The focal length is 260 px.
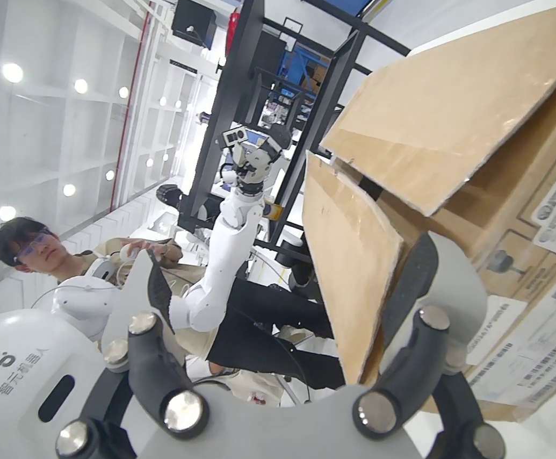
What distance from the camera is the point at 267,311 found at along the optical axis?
1.067 meters

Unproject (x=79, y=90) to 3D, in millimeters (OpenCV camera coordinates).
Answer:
(-2952, -2040, 3793)

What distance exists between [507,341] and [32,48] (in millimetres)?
4751

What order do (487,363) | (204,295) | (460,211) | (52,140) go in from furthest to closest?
(52,140), (204,295), (487,363), (460,211)

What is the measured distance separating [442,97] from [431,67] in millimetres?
53

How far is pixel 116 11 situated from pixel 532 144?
546.1cm

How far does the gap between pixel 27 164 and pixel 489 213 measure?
16.341 feet

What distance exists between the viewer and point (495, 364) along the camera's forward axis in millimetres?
152

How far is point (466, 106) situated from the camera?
0.123 metres

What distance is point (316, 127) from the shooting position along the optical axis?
34.86 inches

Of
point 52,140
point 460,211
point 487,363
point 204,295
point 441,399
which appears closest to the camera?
point 441,399

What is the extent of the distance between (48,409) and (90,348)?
0.394 ft

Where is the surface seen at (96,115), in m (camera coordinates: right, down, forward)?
(-3.019, -1.867, 4.317)

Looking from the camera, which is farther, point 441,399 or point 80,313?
point 80,313

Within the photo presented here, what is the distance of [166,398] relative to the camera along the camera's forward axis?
0.063 metres

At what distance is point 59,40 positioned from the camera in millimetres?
3214

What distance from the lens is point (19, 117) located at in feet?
10.408

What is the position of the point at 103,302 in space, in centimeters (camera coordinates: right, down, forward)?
(-37.9, 16.2, 58.0)

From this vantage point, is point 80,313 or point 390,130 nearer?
point 390,130

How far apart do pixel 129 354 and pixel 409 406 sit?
7.4cm

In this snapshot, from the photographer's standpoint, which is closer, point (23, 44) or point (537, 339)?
point (537, 339)

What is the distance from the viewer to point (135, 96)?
15.367 feet

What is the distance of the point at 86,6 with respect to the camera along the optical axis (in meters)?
3.255
